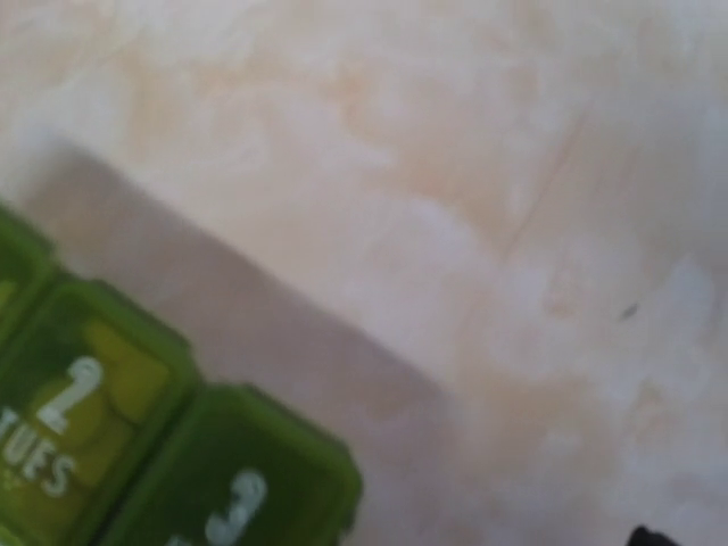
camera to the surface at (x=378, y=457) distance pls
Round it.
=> About 0.10 m.
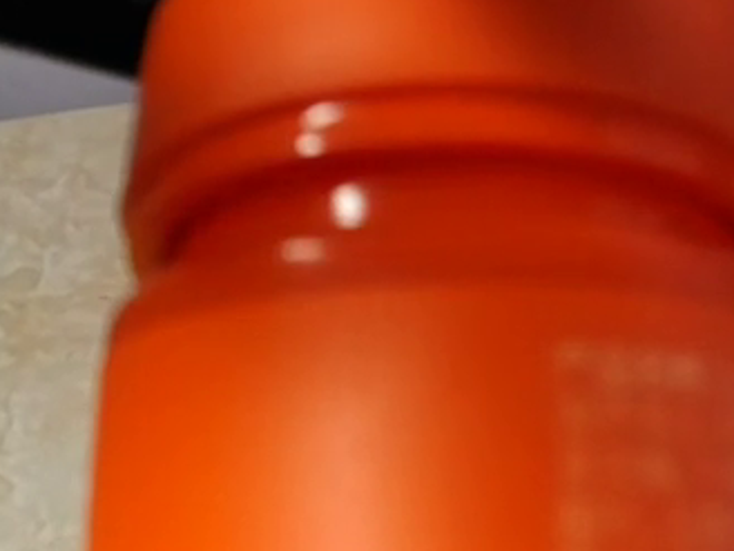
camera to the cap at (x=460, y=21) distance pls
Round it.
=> About 0.06 m.
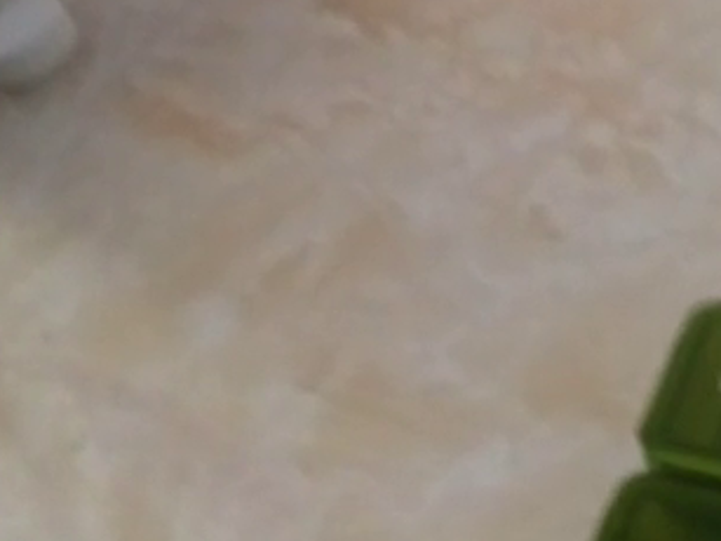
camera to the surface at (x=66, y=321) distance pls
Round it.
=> About 0.28 m.
